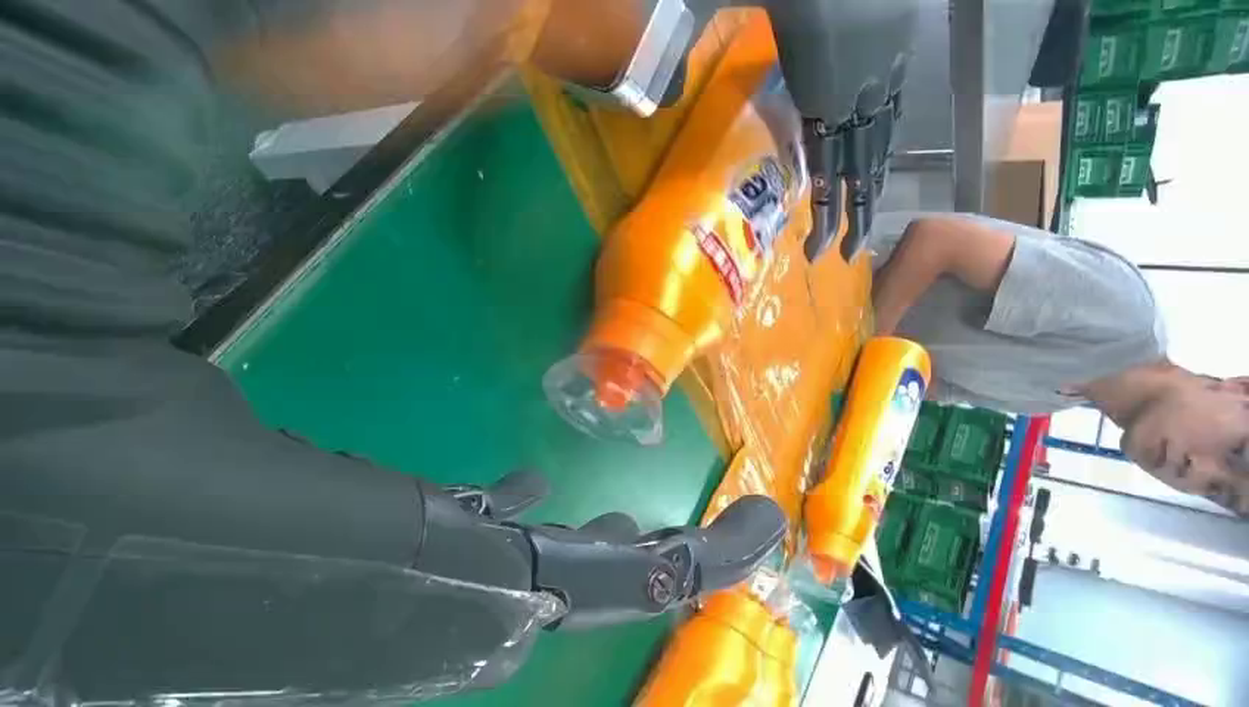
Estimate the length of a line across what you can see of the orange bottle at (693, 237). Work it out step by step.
True size ≈ 7.4 cm
Edges: (639, 203), (758, 279)
Size in the image = √((758 - 639)² + (279 - 203)²) = 141 px
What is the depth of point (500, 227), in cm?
28.0
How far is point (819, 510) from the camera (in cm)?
62.1
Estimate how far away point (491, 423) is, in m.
0.294
